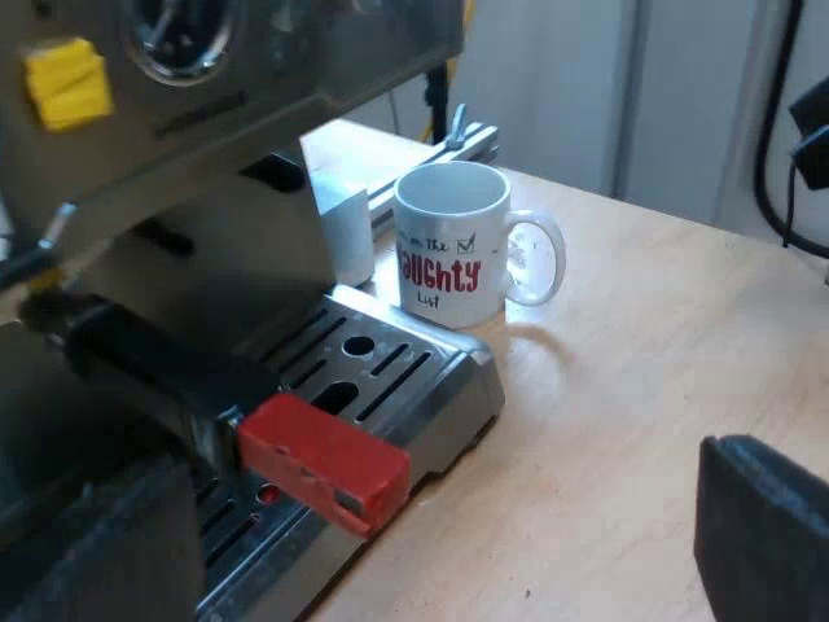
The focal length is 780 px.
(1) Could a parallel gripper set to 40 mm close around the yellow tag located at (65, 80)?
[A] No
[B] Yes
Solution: [B] Yes
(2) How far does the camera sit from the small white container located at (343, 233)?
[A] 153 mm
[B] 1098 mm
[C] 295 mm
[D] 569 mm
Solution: [D] 569 mm
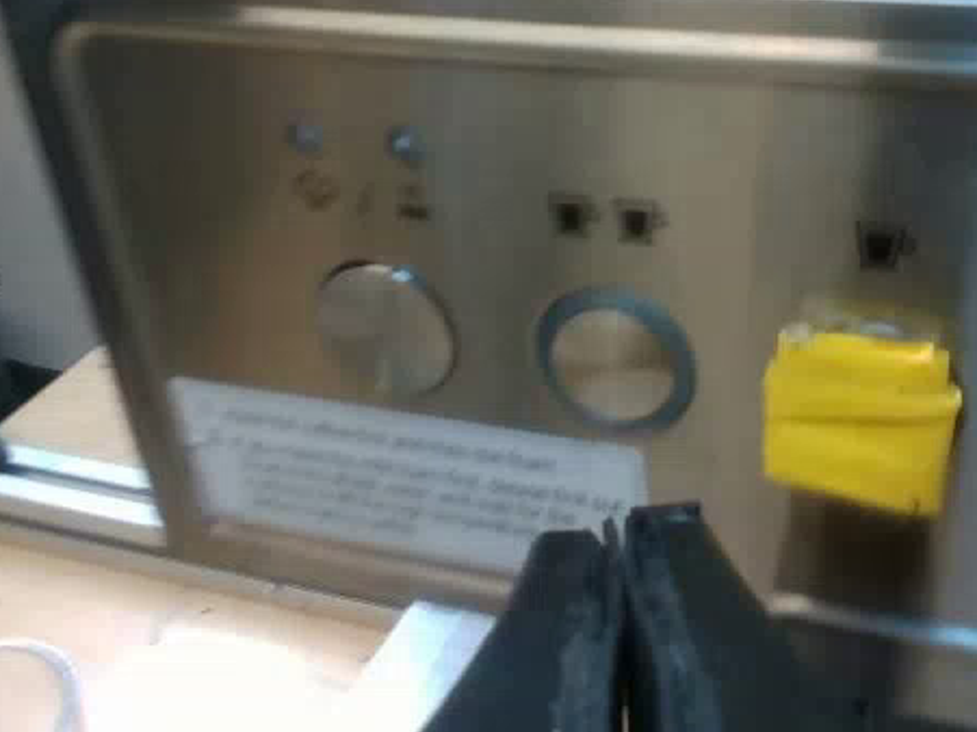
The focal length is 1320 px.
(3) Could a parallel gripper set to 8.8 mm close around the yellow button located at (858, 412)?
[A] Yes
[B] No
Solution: [B] No
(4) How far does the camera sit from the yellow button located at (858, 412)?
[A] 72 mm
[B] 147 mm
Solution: [B] 147 mm
